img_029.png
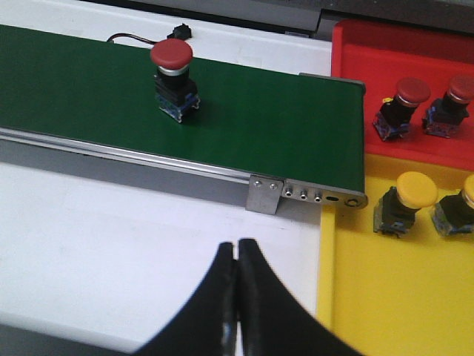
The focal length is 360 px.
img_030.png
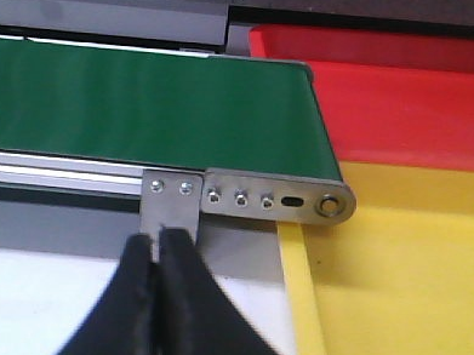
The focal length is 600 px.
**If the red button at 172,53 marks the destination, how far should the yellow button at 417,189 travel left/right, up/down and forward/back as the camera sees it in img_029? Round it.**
Left 22 cm, up 12 cm, back 0 cm.

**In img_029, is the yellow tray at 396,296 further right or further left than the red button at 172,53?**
Right.

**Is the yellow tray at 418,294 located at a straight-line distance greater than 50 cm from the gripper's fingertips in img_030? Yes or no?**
No.

